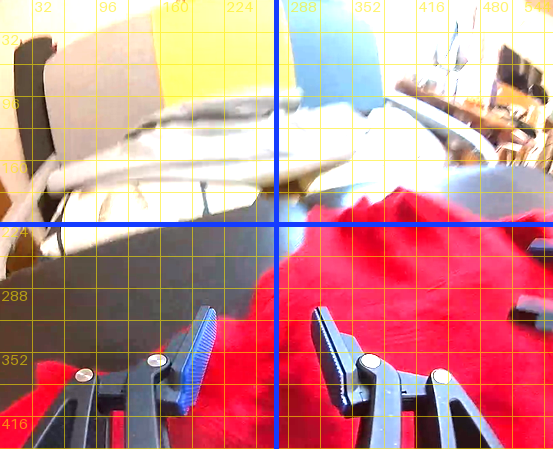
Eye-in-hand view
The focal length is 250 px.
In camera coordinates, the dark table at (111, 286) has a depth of 0.192 m.
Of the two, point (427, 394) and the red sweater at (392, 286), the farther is the red sweater at (392, 286).
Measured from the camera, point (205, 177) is 0.480 m away.
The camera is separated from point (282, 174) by 0.499 m.
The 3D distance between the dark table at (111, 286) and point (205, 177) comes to 0.324 m.
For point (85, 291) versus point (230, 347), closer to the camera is point (230, 347).
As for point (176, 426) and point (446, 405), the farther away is point (176, 426).
